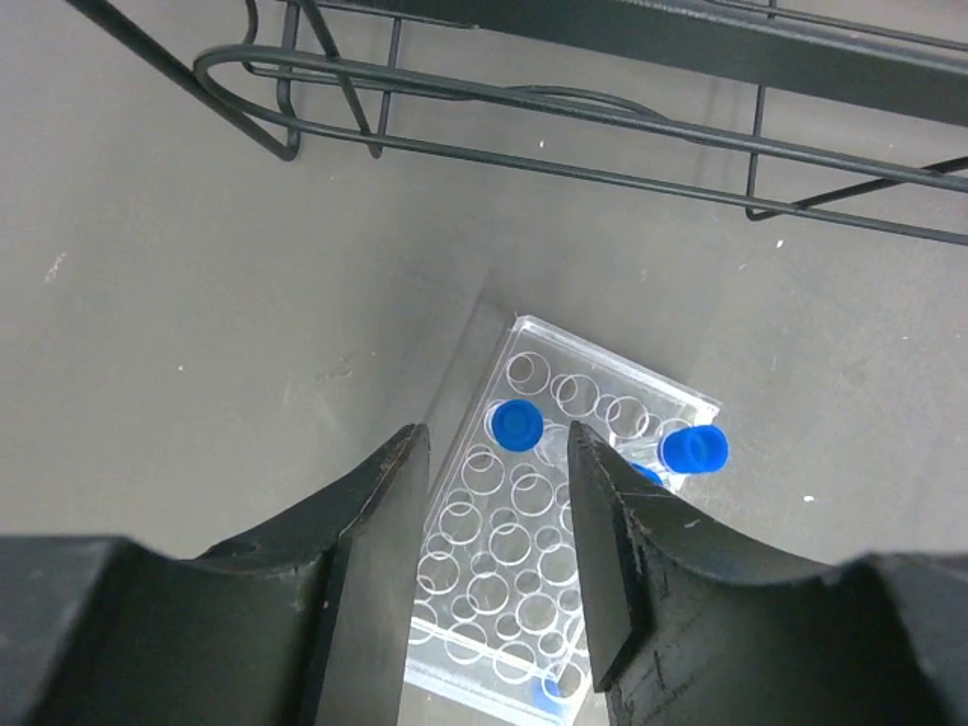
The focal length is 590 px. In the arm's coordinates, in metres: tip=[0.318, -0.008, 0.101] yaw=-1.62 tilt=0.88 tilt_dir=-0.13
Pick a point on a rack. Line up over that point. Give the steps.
Rack: pixel (899, 71)
Going straight down, the gripper lands at: (495, 440)
Gap right in the image ~ 0.052 m
Gap up in the image ~ 0.061 m
Image right, in the arm's axes = (cos(yaw), sin(yaw)) = (cos(-1.62), sin(-1.62)) = (-0.049, -0.999)
Image up, in the arm's axes = (-sin(yaw), cos(yaw)) = (0.999, -0.049)
Move = gap right * image right + gap up * image up = 0.052 * (-0.049, -0.999) + 0.061 * (0.999, -0.049) = (0.058, -0.055) m
Goal = tip + move = (0.318, -0.008) + (0.058, -0.055) = (0.376, -0.063) m
Length of the move = sqrt(0.058**2 + (-0.055)**2) = 0.080 m
Lined up already (within 0.02 m)? 0.080 >= 0.02, so no
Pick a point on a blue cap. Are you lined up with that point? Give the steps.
Blue cap: pixel (516, 422)
Going straight down, the gripper lands at: (495, 440)
Gap right in the image ~ 0.005 m
Gap up in the image ~ 0.004 m
Image right, in the arm's axes = (cos(yaw), sin(yaw)) = (cos(-1.62), sin(-1.62)) = (-0.049, -0.999)
Image up, in the arm's axes = (-sin(yaw), cos(yaw)) = (0.999, -0.049)
Move = gap right * image right + gap up * image up = 0.005 * (-0.049, -0.999) + 0.004 * (0.999, -0.049) = (0.004, -0.005) m
Goal = tip + move = (0.318, -0.008) + (0.004, -0.005) = (0.322, -0.013) m
Length of the move = sqrt(0.004**2 + (-0.005)**2) = 0.006 m
Lined up (within 0.02 m)? 0.006 < 0.02, so yes
